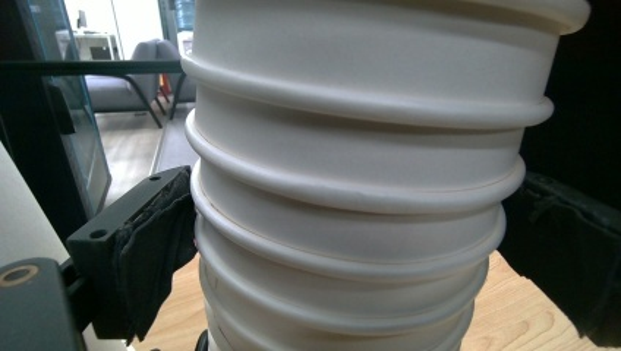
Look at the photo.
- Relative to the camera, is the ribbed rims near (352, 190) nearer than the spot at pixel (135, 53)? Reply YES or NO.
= YES
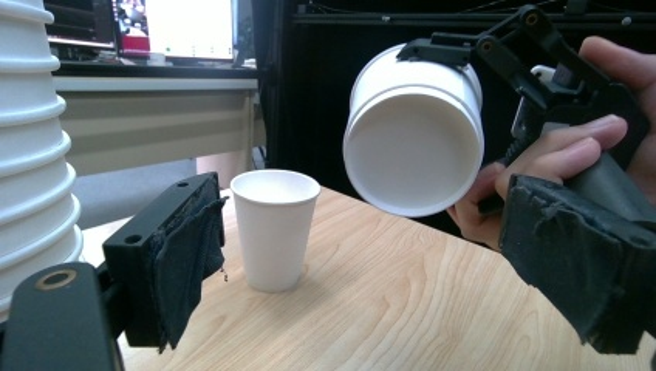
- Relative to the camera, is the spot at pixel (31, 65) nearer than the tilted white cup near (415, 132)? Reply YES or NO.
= YES
